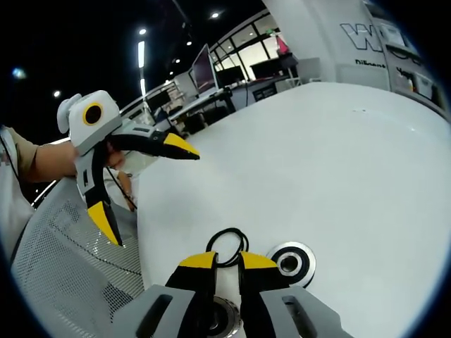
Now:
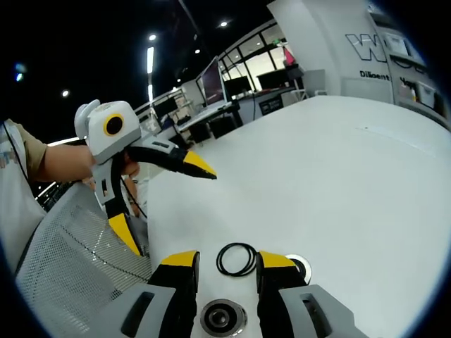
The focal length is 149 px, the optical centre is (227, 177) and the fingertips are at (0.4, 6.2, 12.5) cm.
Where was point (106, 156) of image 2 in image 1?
[87, 147]
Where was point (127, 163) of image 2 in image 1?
[111, 153]
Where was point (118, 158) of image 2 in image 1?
[99, 148]
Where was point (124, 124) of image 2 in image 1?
[103, 113]
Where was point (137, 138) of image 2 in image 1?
[118, 126]
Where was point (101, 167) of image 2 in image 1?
[83, 159]
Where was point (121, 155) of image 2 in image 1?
[103, 145]
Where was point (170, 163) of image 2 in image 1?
[151, 146]
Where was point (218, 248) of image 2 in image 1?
[209, 237]
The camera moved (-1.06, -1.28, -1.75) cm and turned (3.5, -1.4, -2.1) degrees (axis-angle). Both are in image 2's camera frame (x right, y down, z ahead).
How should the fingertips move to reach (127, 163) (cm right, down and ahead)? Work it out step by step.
Match in image 1: (111, 153)
Lens distortion: too large to triangulate
Depth by eye ≈ 20.4 cm
Right of the camera ≈ -16.3 cm
Down from the camera ≈ -2.4 cm
Offset = (right, down, depth) - fingertips = (-16.3, -2.4, 20.4) - (0.4, 6.2, 12.5) = (-16.7, -8.6, 7.9) cm
Between the fingers? no
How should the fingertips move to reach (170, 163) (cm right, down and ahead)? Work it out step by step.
Match in image 1: (151, 146)
Lens distortion: too large to triangulate
Depth by eye ≈ 18.9 cm
Right of the camera ≈ -7.6 cm
Down from the camera ≈ -2.0 cm
Offset = (right, down, depth) - fingertips = (-7.6, -2.0, 18.9) - (0.4, 6.2, 12.5) = (-8.0, -8.2, 6.4) cm
Between the fingers? no
